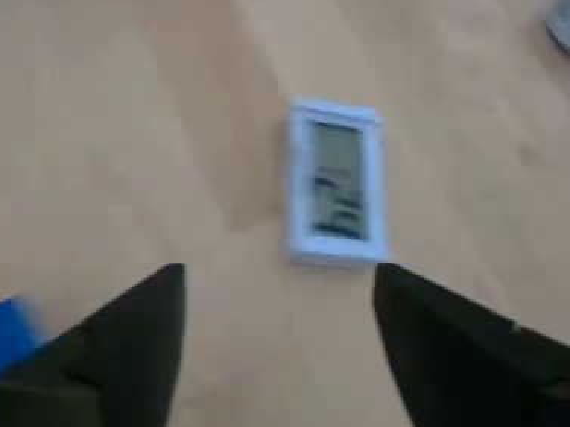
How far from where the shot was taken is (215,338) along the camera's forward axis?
0.17 m

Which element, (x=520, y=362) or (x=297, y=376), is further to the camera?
(x=297, y=376)

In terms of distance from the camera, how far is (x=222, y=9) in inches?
8.43

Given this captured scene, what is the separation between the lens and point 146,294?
3.40 inches

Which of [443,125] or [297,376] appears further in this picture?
[443,125]

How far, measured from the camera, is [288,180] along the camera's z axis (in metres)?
0.19

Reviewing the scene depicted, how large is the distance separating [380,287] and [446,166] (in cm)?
13.0

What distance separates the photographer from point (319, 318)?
7.17 inches

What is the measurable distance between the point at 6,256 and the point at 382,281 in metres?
0.12

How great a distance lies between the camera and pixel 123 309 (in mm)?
79

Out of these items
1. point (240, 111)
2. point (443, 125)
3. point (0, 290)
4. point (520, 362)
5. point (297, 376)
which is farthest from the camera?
point (443, 125)

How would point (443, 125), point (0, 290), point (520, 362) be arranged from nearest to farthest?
point (520, 362), point (0, 290), point (443, 125)

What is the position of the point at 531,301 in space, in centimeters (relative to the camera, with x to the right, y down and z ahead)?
(9.9, 3.6, 21.2)

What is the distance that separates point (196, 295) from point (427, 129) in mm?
127

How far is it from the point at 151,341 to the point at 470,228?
0.17 meters

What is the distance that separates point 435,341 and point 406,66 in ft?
0.59

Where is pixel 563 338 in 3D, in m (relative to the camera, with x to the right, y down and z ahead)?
(0.111, 0.050, 0.211)

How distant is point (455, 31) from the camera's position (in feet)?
0.83

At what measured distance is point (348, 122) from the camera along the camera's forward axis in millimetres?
197

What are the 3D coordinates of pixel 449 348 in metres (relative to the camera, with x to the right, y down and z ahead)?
(0.025, 0.021, 0.080)

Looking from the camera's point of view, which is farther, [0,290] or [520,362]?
[0,290]

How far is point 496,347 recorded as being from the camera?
0.07 meters
